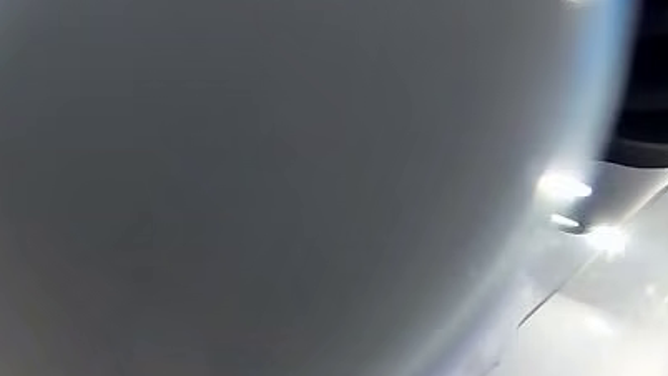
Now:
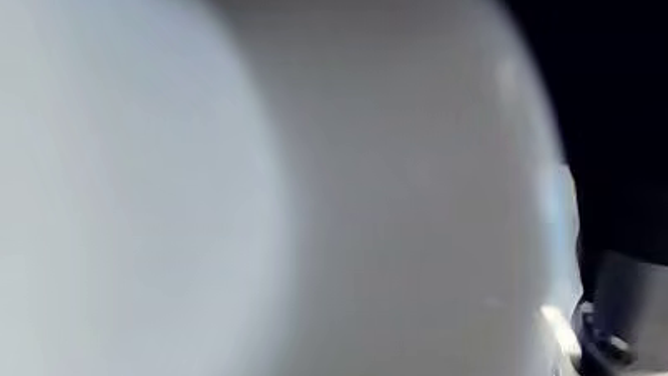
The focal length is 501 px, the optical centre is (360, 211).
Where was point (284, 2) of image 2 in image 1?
out of view
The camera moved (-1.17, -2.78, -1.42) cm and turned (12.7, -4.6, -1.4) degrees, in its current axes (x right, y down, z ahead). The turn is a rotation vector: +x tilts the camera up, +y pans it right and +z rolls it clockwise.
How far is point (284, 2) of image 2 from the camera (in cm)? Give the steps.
In image 1: out of view, so can't triangulate
Estimated depth ≈ 16.5 cm
